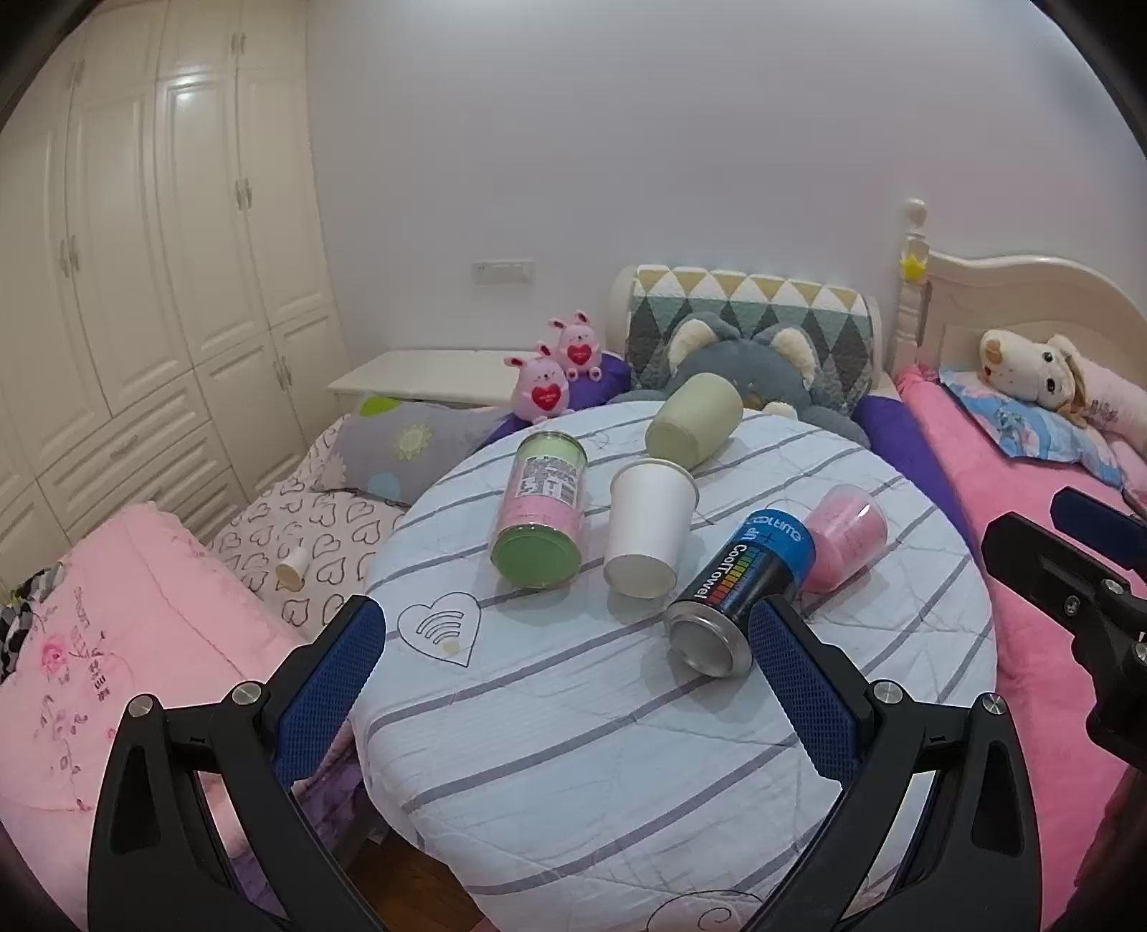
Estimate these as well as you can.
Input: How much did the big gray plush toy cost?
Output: I can't tell its price from the photo.
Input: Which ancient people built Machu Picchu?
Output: The Inca
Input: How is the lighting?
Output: Soft, fairly even indoor light
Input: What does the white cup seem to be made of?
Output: The white cup seems to be made of paper.
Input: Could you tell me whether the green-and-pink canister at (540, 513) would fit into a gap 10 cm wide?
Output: Yes
